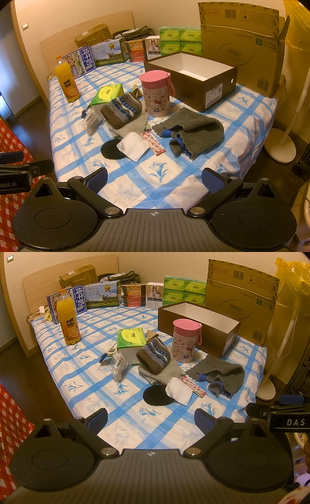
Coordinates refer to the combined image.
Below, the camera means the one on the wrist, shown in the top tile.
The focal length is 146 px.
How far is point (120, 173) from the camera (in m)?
0.359
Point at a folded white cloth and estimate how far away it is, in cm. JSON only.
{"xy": [133, 146], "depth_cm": 39.6}
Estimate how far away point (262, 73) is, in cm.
45.5
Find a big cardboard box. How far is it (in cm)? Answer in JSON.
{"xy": [242, 47], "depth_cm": 45.7}
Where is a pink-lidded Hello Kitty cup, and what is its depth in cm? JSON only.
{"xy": [156, 93], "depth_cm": 43.6}
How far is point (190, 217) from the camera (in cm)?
5.3
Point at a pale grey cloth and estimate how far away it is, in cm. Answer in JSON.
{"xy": [132, 126], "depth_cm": 45.1}
